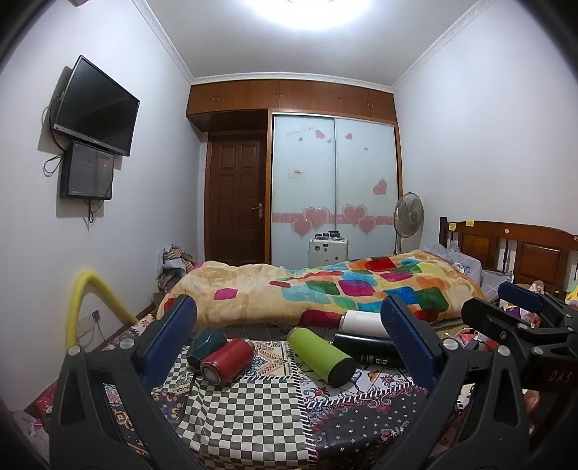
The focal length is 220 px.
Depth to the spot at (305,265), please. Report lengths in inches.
93.4

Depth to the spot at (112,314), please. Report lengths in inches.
41.1

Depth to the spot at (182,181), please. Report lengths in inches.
91.7

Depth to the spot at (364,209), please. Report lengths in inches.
92.4

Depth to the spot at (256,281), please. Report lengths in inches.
36.5

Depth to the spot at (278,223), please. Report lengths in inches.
92.6

